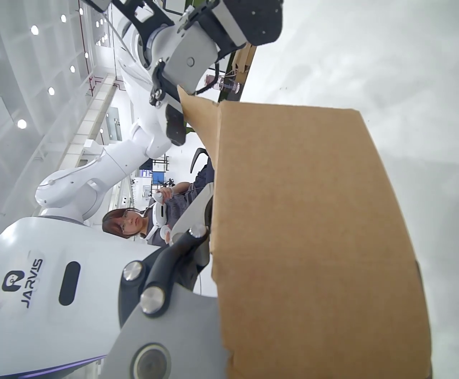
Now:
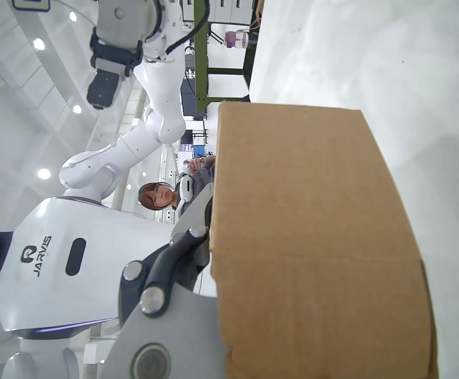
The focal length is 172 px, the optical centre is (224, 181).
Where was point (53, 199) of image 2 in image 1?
[33, 218]
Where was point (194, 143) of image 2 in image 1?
[153, 169]
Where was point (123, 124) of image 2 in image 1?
[73, 144]
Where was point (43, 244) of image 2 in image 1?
[32, 269]
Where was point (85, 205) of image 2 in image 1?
[75, 225]
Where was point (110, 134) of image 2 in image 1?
[56, 153]
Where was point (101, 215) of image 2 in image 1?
[94, 236]
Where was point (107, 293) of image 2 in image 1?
[105, 323]
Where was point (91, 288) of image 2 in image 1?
[87, 319]
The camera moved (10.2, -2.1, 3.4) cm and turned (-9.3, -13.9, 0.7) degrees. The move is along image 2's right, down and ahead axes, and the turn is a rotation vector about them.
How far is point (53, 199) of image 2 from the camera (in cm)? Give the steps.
In image 1: (33, 218)
Lens distortion: too large to triangulate
Depth: about 37.7 cm
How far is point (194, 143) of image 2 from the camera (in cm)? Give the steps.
In image 1: (153, 169)
Lens distortion: small
With the camera's turn undone = (153, 169) rotated by (9.3, 13.9, -0.7) degrees = (197, 143)
Disparity in x = 197 - 194 = 3 px, too small to triangulate
Depth: about 627.3 cm
